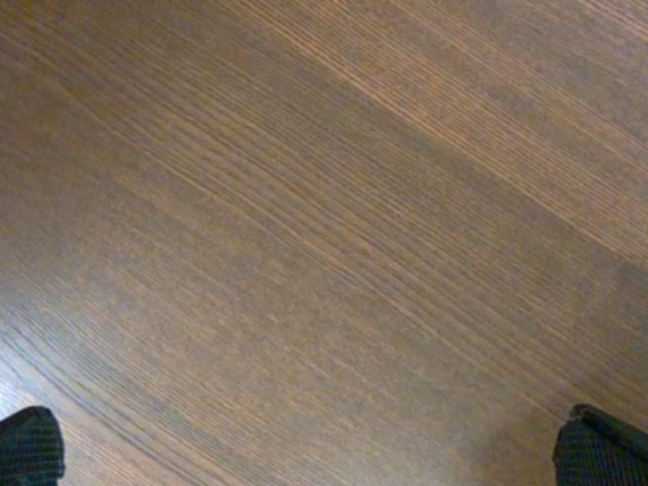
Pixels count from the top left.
Is distance camera to the surface at 431,217 smaller than 5.1 in?
A: No B: Yes
A: No
What is the depth value of the surface at 601,325?
A: 6.3 in B: 12.3 in
B: 12.3 in
What's the straight distance from the surface at 87,197 over to the surface at 574,201?
A: 44.8 in B: 86.6 in C: 23.1 in D: 12.0 in
D: 12.0 in
What is the distance between the camera and the surface at 297,282?
A: 22.4 in B: 12.6 in
B: 12.6 in
If I'm looking through this camera, how far away is the surface at 574,201?
A: 12.3 in B: 6.9 in
A: 12.3 in
Work out how far the surface at 87,197 is from the camera's viewpoint.
A: 2.5 in B: 7.4 in C: 4.3 in D: 12.9 in
D: 12.9 in
Give me the depth of the surface at 593,148.
A: 6.1 in B: 12.3 in
B: 12.3 in
